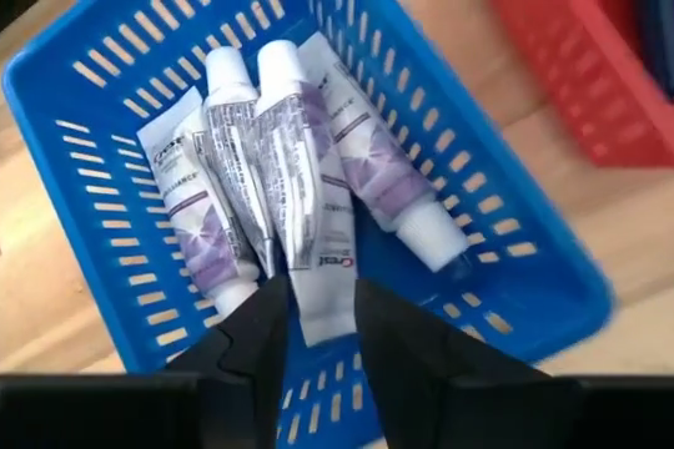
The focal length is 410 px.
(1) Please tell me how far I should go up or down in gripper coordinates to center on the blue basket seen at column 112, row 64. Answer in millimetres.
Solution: 62 millimetres up.
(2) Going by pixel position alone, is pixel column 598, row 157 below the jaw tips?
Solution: No.
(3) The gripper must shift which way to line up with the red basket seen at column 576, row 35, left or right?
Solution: Right.
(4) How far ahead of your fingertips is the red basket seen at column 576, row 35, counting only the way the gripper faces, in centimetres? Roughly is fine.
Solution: 1 centimetre.
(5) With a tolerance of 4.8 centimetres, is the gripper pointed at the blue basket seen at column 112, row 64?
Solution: No.
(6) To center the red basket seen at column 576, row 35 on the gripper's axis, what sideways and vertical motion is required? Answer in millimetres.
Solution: 59 millimetres right; 66 millimetres up.
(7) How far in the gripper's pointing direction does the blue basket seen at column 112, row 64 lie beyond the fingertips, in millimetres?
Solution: 60 millimetres.
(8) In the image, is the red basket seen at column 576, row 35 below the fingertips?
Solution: No.
